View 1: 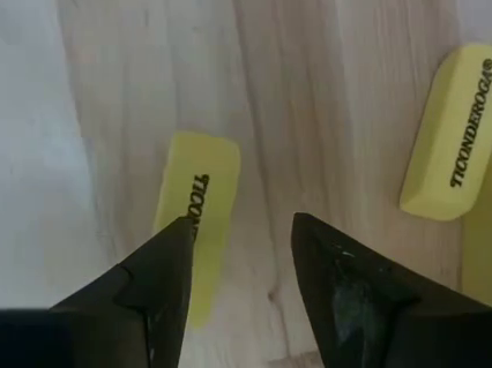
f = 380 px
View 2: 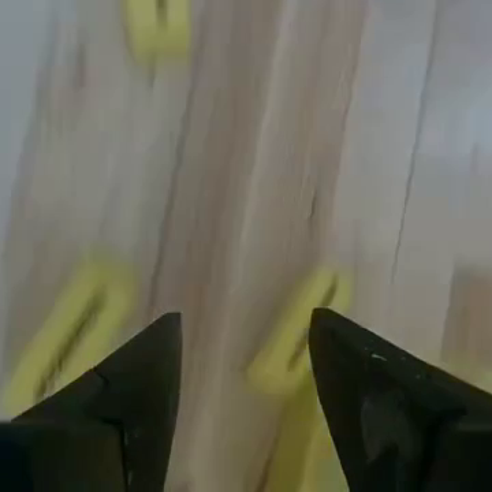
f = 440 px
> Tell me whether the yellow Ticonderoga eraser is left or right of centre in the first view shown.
right
